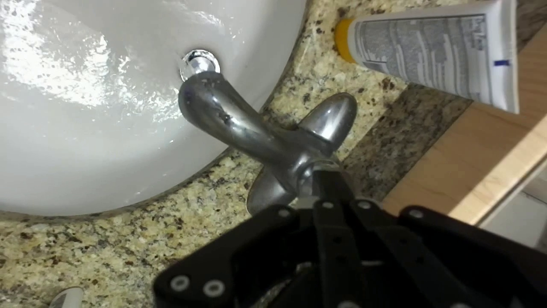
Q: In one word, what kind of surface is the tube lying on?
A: Countertop
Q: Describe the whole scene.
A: A shiny metal faucet stands beside a white sink basin, surrounded by a speckled stone-look surface. A white tube with a yellow cap and gray printed panel lies nearby, close to some light wood. A black gripper reaches in from the bottom of the view toward the faucet.
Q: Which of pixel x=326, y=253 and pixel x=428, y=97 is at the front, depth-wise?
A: Pixel x=326, y=253
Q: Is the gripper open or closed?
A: It looks closed.
